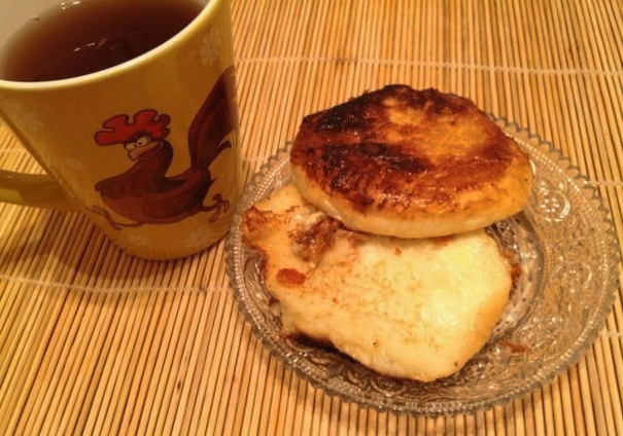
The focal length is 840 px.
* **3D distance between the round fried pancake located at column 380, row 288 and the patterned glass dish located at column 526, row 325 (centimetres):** 6.0
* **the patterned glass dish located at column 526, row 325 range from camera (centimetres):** 33.0
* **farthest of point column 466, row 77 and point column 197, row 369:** point column 466, row 77
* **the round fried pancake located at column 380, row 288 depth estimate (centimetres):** 32.2
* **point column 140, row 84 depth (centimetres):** 29.3
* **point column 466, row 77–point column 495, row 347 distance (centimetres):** 17.4
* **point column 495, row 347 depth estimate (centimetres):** 32.4
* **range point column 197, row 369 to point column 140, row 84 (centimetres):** 12.2
